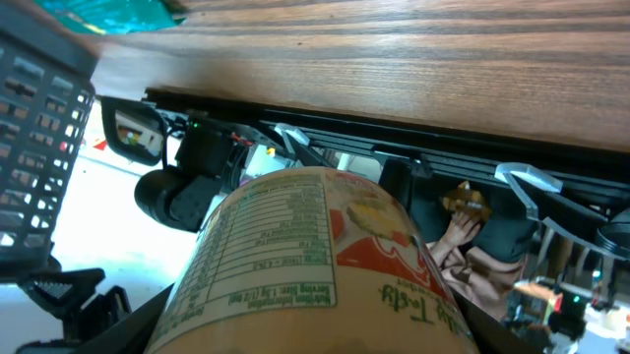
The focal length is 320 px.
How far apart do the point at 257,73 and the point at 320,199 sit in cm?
21.5

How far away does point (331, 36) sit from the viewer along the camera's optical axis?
0.18 metres

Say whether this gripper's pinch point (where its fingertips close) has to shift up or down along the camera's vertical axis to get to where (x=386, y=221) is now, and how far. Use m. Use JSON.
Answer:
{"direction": "up", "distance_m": 0.024}

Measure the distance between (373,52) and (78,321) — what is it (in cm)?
42.8

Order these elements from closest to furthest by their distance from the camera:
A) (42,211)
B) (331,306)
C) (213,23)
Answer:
(331,306) → (213,23) → (42,211)

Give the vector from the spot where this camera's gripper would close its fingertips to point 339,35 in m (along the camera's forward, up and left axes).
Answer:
(0.078, 0.111, -0.015)

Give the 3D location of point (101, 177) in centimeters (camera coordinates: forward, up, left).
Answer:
(196.7, -1.0, 130.4)

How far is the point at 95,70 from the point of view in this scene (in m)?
0.48

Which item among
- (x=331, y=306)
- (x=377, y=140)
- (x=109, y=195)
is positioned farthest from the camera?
(x=109, y=195)

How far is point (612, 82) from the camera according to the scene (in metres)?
0.14

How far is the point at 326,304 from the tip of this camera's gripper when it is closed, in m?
0.04

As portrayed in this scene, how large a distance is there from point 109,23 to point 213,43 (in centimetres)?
7.1

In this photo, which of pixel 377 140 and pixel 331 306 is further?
pixel 377 140

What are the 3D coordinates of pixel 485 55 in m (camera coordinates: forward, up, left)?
(0.147, 0.056, -0.080)

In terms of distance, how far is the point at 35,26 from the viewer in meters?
0.33

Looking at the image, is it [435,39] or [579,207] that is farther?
[579,207]

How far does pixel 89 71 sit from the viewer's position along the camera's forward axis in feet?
1.28

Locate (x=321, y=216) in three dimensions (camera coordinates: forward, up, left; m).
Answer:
(0.071, -0.009, -0.002)

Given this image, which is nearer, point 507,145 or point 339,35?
point 339,35

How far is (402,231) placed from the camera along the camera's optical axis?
0.07 meters

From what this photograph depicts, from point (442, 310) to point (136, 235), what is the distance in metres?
2.33

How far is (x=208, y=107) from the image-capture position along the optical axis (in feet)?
1.30

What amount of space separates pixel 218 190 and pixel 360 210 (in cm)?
33.8

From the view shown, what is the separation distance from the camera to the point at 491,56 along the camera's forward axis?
0.15 m

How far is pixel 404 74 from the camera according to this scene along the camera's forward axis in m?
0.19

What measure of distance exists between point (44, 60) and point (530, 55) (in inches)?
17.57

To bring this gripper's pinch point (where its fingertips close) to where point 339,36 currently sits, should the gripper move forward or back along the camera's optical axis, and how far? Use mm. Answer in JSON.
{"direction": "forward", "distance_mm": 80}
